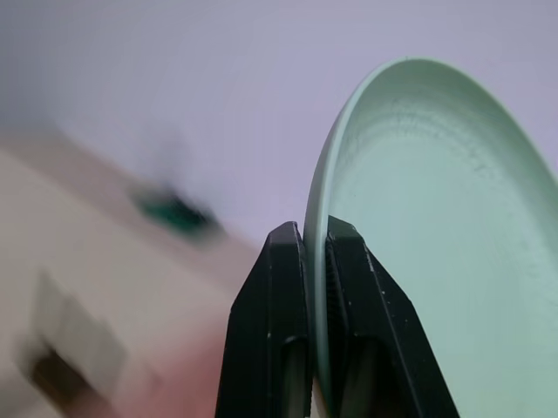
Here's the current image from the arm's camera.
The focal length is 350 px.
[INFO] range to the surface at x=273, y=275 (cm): 7
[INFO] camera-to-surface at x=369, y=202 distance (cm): 13
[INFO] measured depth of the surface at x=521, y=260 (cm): 17
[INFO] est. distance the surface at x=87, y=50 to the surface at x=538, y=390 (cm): 97
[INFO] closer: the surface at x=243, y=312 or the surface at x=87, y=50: surface at x=243, y=312
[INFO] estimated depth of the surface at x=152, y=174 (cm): 81
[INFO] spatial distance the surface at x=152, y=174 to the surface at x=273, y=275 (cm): 80
